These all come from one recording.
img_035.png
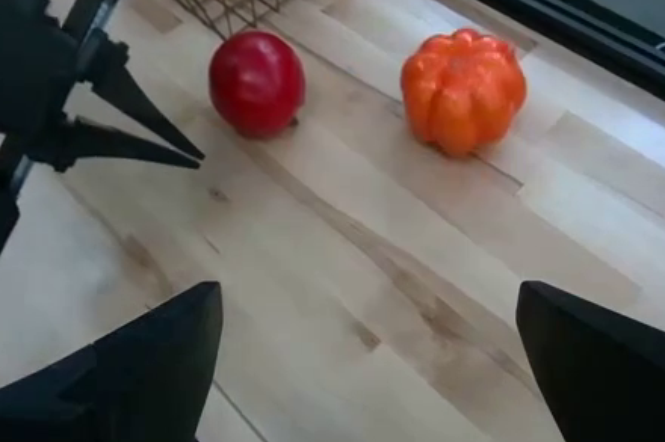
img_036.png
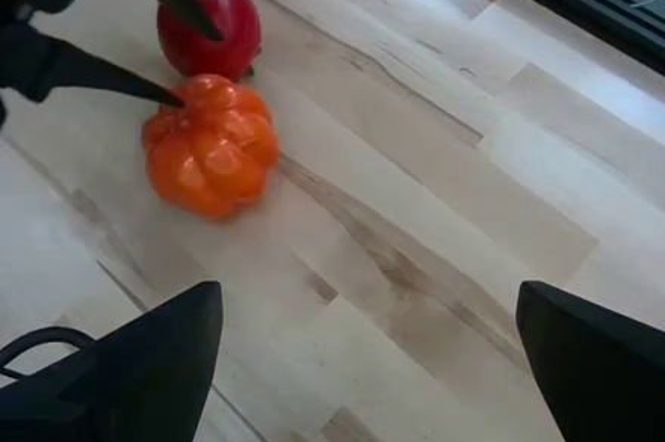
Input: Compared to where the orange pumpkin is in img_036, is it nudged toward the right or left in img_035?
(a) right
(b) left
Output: a
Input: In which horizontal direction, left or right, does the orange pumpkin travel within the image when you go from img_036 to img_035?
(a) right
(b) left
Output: a
